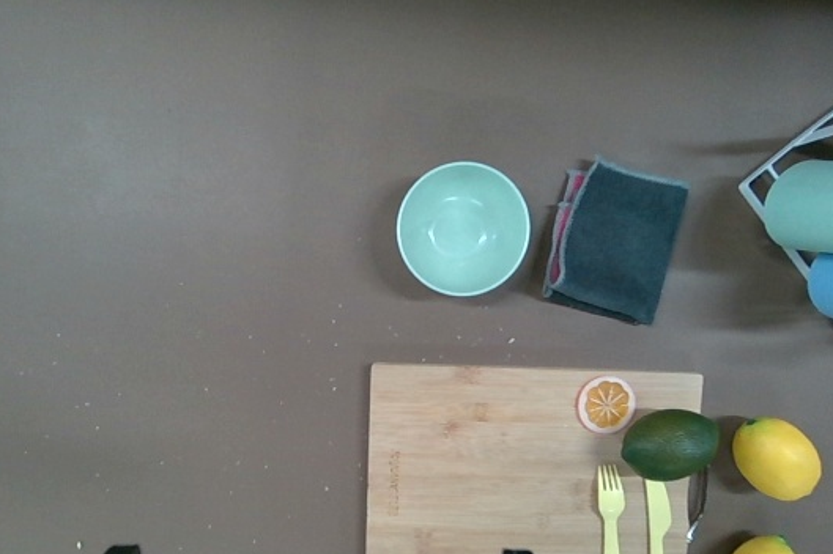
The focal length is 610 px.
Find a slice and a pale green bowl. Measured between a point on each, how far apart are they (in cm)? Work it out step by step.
Slice: pixel (607, 402), depth ≈ 59.9 cm
Pale green bowl: pixel (463, 233), depth ≈ 58.7 cm
Gap in the image plane ≈ 21.8 cm
Depth gap = 59.9 − 58.7 = 1.2 cm
Straight-line distance = √(gap in the image plane² + depth gap²) = √(21.8² + 1.2²) = 21.8 cm
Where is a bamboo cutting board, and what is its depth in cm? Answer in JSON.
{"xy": [484, 458], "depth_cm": 61.1}
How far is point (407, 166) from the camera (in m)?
0.597
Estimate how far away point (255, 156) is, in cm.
59.8
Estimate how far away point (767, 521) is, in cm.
62.6
